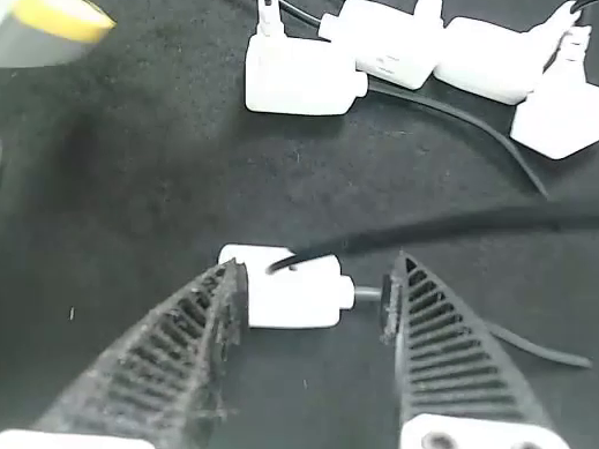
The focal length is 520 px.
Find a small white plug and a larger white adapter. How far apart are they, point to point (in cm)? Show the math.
Small white plug: at (568, 114), depth ≈ 24.7 cm
Larger white adapter: at (392, 43), depth ≈ 24.0 cm
Offset in the image plane ≈ 8.9 cm
Depth offset = 24.7 - 24.0 = 0.7 cm
Straight-line distance = √(offset in the image plane² + depth offset²) = √(8.9² + 0.7²) = 8.9 cm
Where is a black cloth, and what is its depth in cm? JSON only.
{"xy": [142, 164], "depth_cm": 22.6}
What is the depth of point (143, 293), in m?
0.213
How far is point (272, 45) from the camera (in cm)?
21.7
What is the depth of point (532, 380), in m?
0.236
